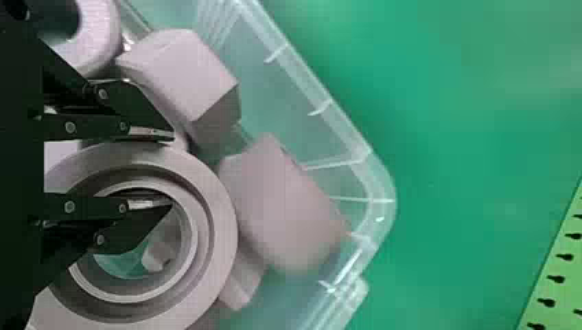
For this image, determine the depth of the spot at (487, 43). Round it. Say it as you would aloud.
fifty-two centimetres
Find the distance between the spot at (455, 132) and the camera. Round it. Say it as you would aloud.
forty-eight centimetres
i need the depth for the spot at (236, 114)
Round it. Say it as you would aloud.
twenty-three centimetres
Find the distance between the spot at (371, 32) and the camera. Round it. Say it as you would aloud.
forty-one centimetres
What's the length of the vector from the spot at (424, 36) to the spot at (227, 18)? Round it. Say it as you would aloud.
thirty-seven centimetres
